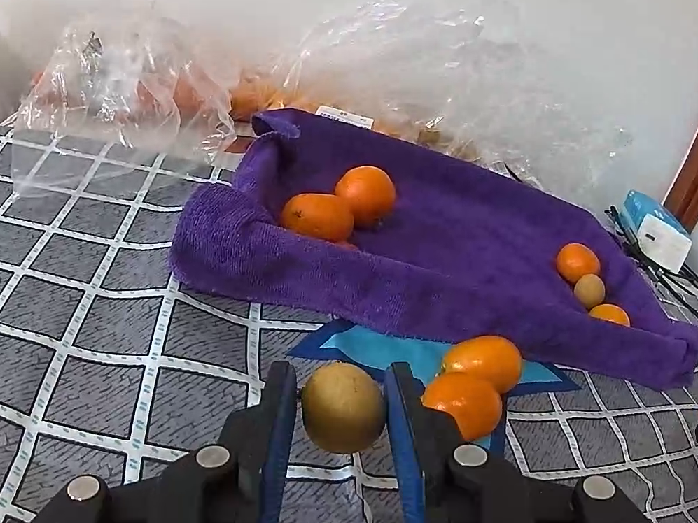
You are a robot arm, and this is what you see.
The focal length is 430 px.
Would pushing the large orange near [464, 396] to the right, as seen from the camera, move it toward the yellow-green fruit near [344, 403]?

no

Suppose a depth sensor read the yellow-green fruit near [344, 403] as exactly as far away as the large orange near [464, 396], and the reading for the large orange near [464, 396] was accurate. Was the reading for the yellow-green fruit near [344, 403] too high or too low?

too high

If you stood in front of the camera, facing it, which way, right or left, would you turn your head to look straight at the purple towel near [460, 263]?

left

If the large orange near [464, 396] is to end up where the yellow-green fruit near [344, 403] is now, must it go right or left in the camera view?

left

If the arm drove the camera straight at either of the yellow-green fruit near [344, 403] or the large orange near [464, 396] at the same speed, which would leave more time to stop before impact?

the large orange

